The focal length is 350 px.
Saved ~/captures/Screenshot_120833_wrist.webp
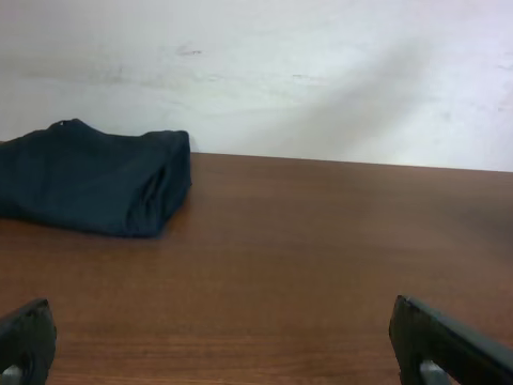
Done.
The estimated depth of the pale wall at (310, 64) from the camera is 57.1 centimeters.
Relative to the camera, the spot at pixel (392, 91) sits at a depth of 60.4 centimeters.
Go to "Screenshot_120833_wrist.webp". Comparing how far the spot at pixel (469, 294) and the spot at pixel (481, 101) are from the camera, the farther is the spot at pixel (481, 101).
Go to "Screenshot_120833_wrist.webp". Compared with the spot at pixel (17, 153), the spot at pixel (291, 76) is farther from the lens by 15.4 centimeters.
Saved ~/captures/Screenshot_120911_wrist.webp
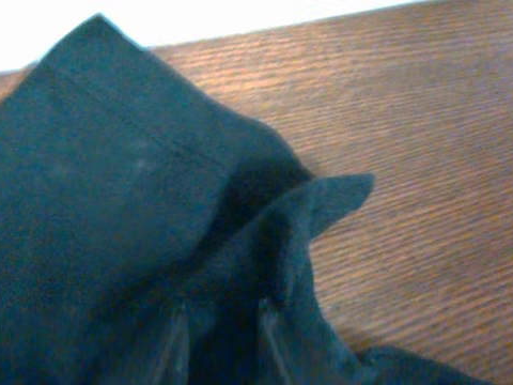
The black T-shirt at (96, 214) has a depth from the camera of 10.4 centimeters.
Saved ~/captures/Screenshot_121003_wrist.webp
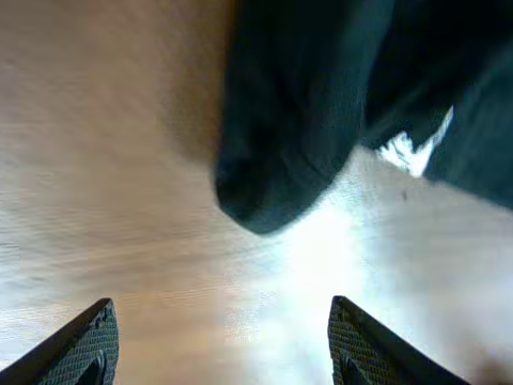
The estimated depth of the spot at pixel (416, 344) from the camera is 32.8 centimeters.
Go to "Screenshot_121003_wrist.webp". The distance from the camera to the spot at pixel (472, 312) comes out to 31.9 centimeters.
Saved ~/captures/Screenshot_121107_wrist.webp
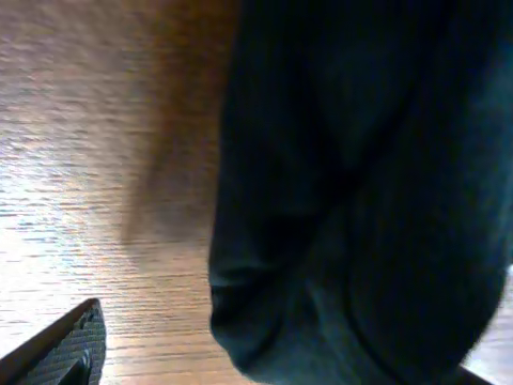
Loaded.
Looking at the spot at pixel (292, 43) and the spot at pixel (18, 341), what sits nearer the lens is the spot at pixel (292, 43).
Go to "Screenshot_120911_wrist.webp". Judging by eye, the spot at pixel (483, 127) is 15.1 centimeters from the camera.
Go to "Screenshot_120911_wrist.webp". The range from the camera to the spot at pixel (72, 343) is 9.0 centimeters.
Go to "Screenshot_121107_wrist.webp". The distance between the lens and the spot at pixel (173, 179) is 8.5 centimeters.
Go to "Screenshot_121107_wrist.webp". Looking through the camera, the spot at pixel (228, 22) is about 6.6 centimeters away.
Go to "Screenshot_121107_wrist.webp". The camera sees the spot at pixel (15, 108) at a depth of 6.9 centimeters.
